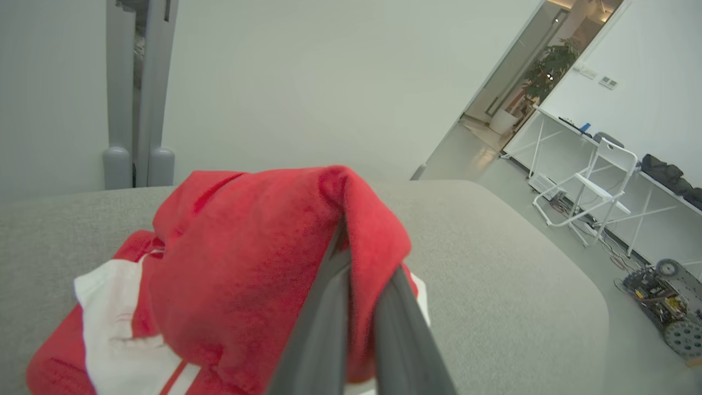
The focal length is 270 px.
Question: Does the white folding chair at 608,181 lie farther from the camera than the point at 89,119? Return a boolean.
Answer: True

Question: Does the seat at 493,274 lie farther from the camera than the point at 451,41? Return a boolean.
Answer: False

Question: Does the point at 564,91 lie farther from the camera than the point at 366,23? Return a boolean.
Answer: True

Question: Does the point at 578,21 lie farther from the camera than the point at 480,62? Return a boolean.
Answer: True

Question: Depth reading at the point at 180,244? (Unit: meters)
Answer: 0.139 meters

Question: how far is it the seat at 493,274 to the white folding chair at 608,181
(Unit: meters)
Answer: 2.947 meters

